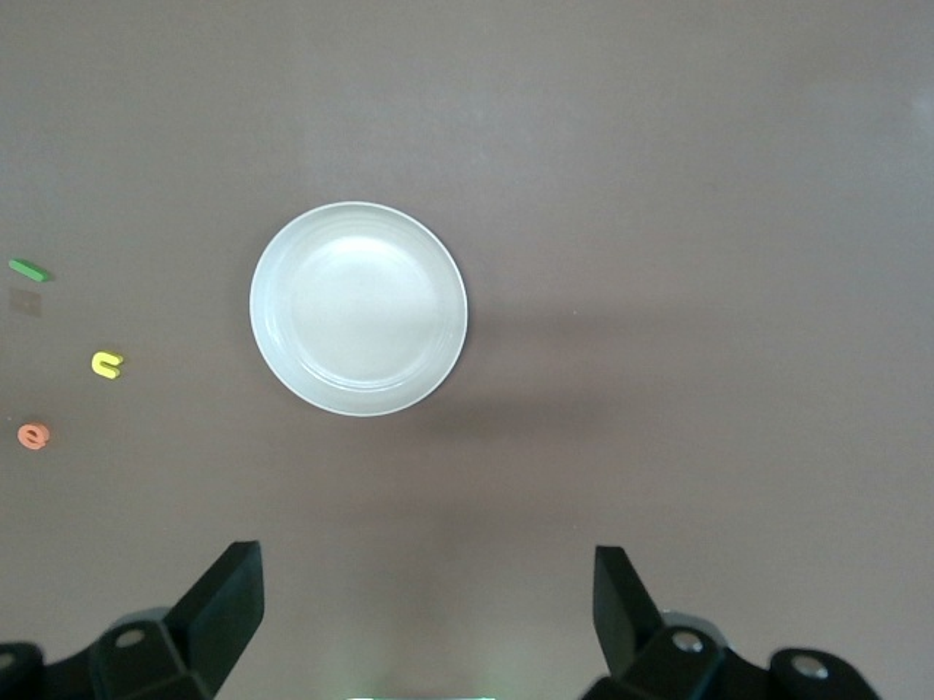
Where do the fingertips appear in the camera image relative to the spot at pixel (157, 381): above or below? below
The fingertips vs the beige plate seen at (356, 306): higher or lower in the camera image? lower
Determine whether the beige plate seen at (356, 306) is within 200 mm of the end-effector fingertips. no
